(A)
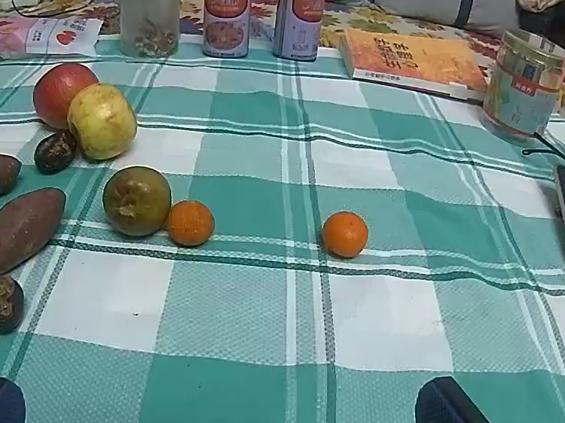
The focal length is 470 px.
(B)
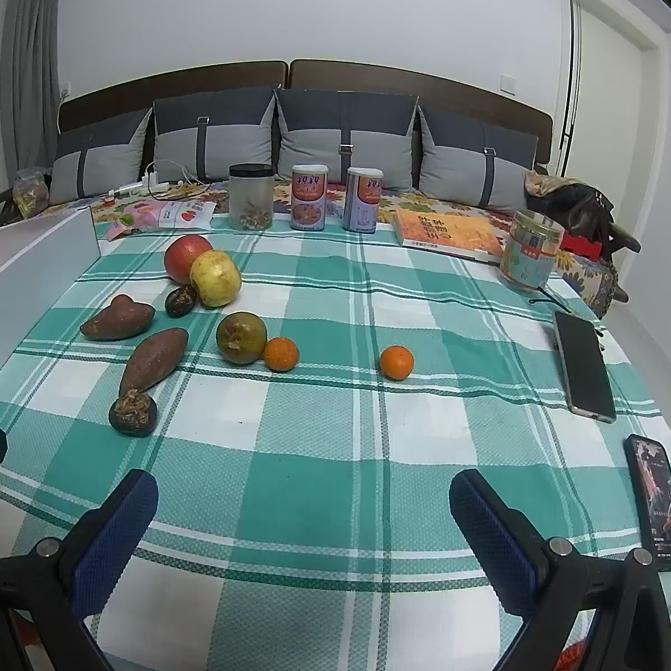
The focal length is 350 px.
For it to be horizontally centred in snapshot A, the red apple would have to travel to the right.
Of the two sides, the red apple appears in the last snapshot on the left.
